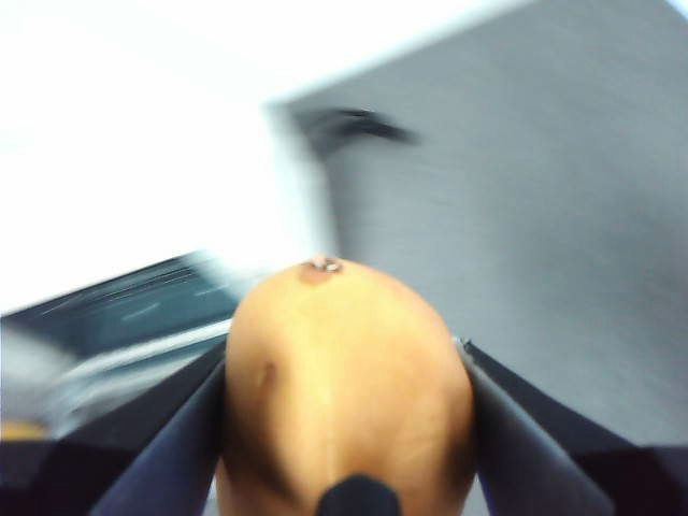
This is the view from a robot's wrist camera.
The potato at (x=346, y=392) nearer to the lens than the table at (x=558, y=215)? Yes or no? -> yes
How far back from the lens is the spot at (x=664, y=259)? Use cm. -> ~47.7cm
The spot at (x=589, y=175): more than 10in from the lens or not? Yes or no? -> yes
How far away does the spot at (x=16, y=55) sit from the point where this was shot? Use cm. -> ~62.0cm
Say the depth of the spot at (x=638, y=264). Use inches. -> ~19.0in
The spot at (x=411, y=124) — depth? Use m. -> ~0.666m
